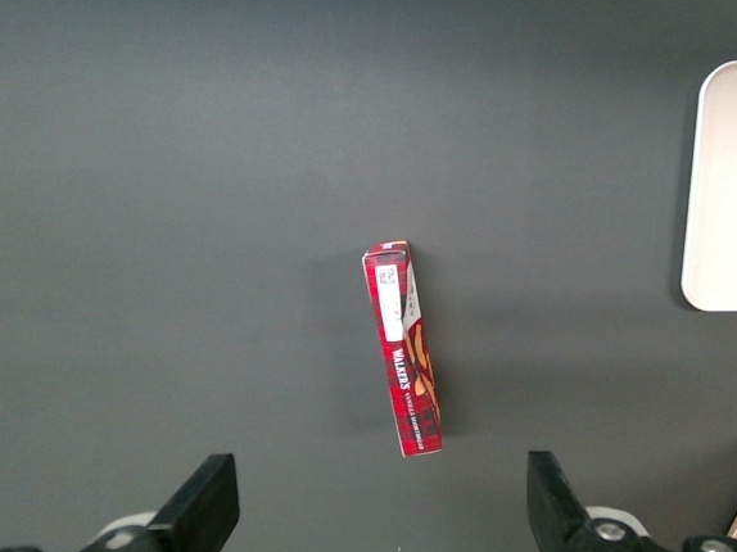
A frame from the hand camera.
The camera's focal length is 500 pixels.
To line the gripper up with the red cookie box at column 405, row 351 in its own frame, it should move 0.5cm to the right and 5.5cm down.
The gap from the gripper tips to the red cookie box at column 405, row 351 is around 32.1cm.
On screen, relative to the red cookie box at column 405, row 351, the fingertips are lower.
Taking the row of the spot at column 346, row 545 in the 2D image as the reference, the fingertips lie above it.
